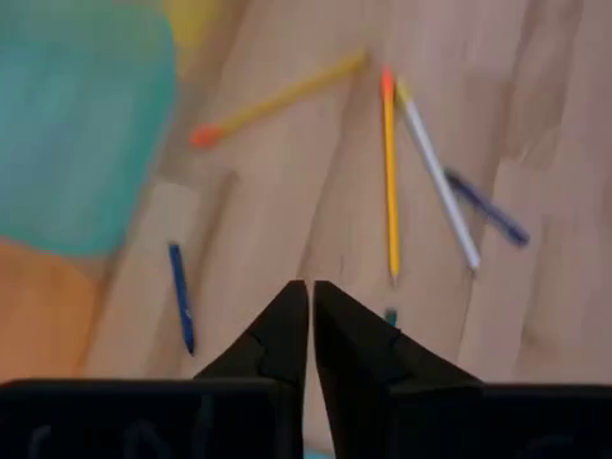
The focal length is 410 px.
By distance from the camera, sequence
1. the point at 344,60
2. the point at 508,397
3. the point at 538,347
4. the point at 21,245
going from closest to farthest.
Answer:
1. the point at 508,397
2. the point at 21,245
3. the point at 538,347
4. the point at 344,60

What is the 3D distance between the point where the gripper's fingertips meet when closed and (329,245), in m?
0.228

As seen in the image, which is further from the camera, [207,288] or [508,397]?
[207,288]

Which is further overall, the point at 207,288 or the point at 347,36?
the point at 347,36

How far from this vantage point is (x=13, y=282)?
306 mm

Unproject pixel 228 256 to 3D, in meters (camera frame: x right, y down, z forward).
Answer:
(-0.062, 0.022, 0.328)

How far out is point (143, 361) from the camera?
0.306m

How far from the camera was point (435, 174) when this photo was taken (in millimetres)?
354

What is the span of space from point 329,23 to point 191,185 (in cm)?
19.4

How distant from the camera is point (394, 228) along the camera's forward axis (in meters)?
0.342

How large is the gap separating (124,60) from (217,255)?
192 mm

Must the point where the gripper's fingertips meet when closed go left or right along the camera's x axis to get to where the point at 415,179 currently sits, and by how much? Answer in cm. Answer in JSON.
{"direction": "right", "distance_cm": 8.9}

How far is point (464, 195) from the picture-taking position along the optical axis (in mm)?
356

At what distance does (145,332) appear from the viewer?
1.017ft

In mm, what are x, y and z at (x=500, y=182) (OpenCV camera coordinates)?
(165, -40, 362)

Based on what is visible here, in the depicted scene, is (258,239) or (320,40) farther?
(320,40)

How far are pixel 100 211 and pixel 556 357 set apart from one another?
1.261 ft

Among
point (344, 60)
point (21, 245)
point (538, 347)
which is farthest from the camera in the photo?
point (344, 60)

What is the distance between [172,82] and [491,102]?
0.281 metres

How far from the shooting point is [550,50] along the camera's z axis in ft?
1.288

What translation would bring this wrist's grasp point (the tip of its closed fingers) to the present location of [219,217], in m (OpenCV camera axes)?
(-0.073, -0.030, 0.223)

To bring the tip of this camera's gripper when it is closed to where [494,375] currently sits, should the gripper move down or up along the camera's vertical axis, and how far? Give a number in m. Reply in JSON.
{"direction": "down", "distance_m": 0.094}

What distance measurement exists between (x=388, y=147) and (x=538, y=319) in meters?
0.185

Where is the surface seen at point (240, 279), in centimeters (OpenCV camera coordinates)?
(-5.3, 4.0, 32.5)

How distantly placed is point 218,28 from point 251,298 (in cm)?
24.2

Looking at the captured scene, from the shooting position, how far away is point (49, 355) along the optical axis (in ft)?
0.980

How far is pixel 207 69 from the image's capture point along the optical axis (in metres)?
0.357
